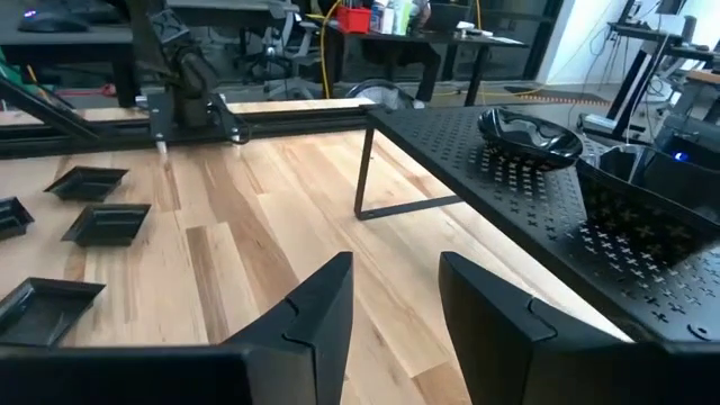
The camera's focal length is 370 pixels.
[request] Lateral offset direction of the curved glossy dish at pixel (556,150) relative to the TCP: left or right?
[A] left
[B] right
[reply] [B] right
[request] How far forward must the end effector still travel before its fingertips draw even with the curved glossy dish at pixel (556,150)?
[A] 20.0 cm
[B] 9.1 cm
[C] 4.2 cm
[reply] [A] 20.0 cm
[request] Along the approach axis, how far is the square plate at pixel (46,304) ahead of the jaws?
[A] 3.1 cm
[B] 5.2 cm
[C] 14.6 cm
[D] 8.8 cm
[reply] [C] 14.6 cm
[request] what in-plane offset gets the end effector aligned with the square plate at pixel (46,304) in the wrist cam view
[A] right by 26.9 cm, down by 11.9 cm
[B] left by 26.9 cm, down by 11.9 cm
[C] left by 26.9 cm, up by 11.9 cm
[D] right by 26.9 cm, up by 11.9 cm
[reply] [B] left by 26.9 cm, down by 11.9 cm
